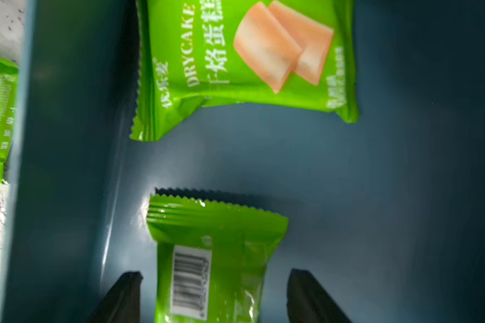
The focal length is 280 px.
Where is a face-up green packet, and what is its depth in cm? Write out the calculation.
Pixel: (247, 44)
Endpoints: (140, 56), (352, 47)
Size in pixels = √((352 − 140)² + (56 − 47)²) = 212 px
Actual size ≈ 7.2 cm
Distance = focal length × actual size ÷ size in pixels = 280 × 7.2 ÷ 212 = 9.5 cm
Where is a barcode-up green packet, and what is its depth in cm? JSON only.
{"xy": [208, 285], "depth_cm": 10.5}
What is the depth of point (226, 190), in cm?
11.3
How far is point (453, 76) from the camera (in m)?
0.104
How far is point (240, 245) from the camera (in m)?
0.104
